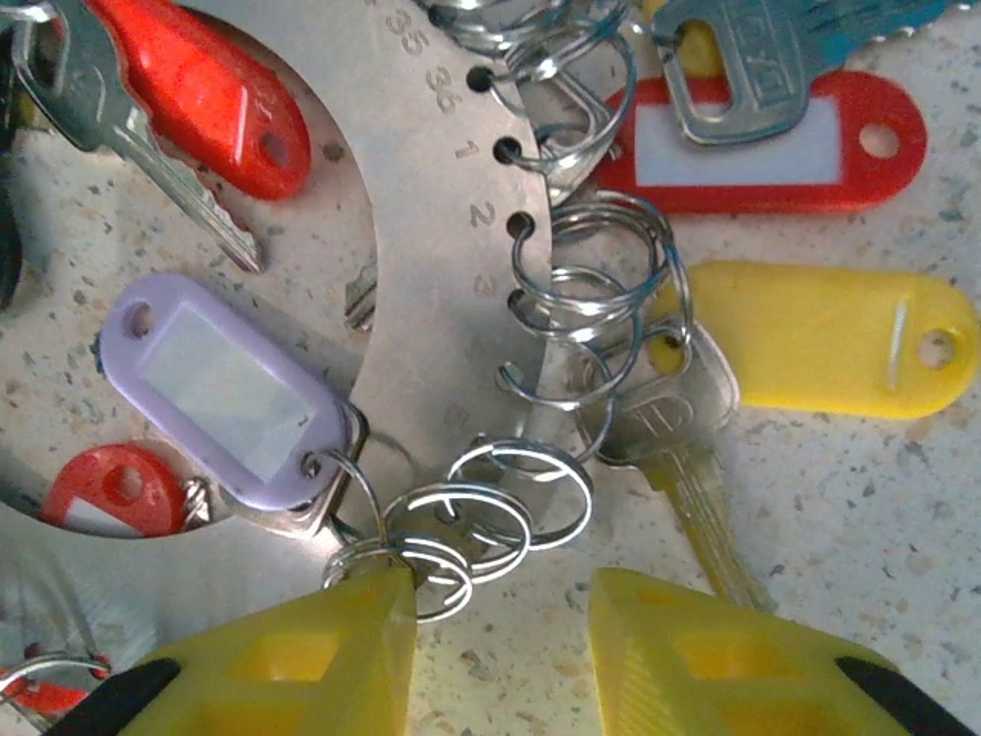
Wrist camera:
For a person standing where the camera is and facing the same way, which hand, right or left, is nearer to the yellow-tagged key at (x=866, y=344)?
Options: left | right
Answer: right
Seen from the camera, in which direction would pushing the yellow-tagged key at (x=866, y=344) sideways never bring it nearer to the silver key at (x=89, y=106): right or left?
Options: left | right
Answer: right
To slide the silver key at (x=89, y=106) away from the centre of the photo, which side of it should I push, right or left?
Options: left | right
Answer: right
